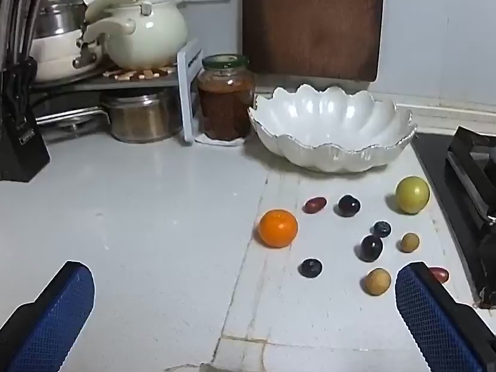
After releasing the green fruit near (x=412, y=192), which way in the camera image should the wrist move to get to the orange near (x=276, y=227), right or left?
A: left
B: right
A: left
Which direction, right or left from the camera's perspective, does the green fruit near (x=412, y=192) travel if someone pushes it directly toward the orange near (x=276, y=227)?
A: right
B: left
B: left
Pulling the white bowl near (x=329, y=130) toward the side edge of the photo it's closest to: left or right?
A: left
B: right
B: right
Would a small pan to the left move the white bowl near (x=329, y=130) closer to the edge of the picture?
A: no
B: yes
B: yes
